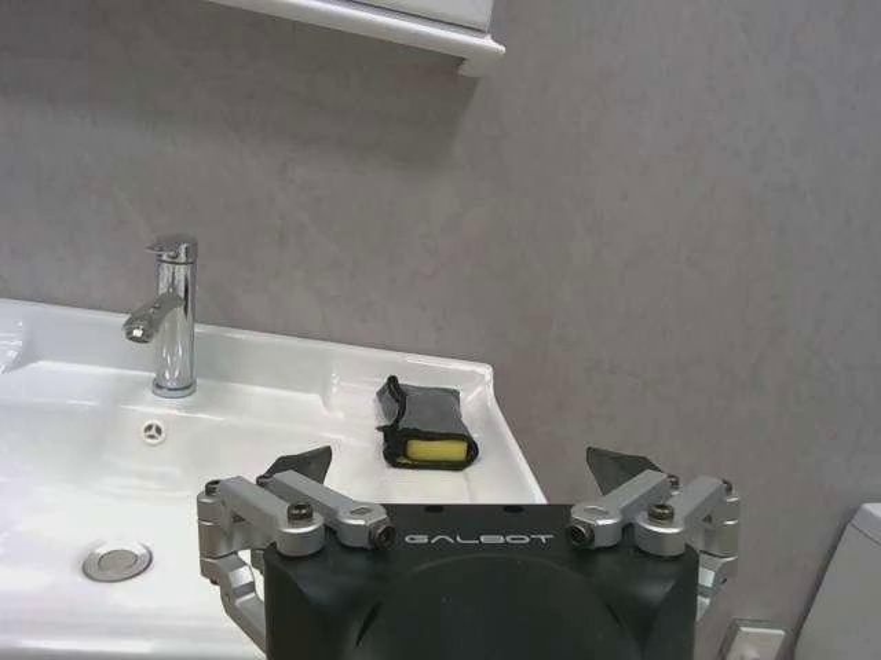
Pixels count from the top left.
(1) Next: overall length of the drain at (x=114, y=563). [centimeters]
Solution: 6.2cm
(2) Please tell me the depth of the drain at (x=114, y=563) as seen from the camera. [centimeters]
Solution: 51.7cm
